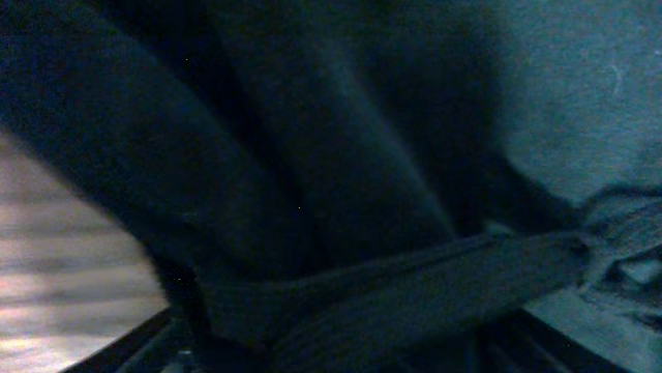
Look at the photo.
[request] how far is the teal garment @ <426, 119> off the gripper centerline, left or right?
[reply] right 2.5 cm
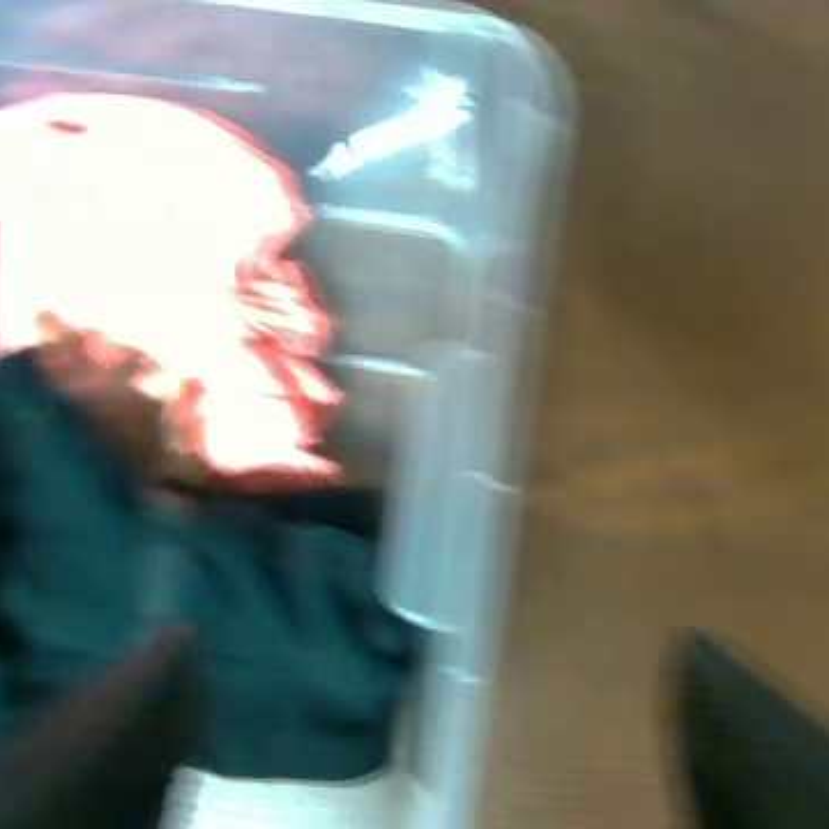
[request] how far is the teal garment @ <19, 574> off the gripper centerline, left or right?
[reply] left 14.0 cm
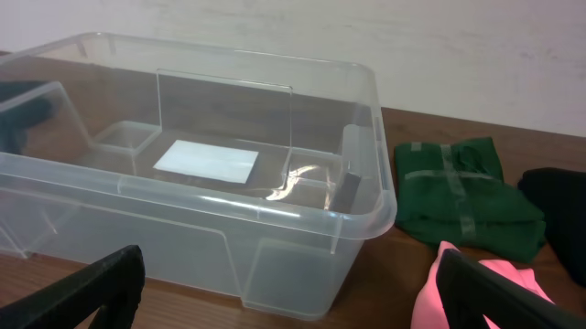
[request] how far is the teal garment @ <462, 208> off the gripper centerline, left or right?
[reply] right 18.1 cm
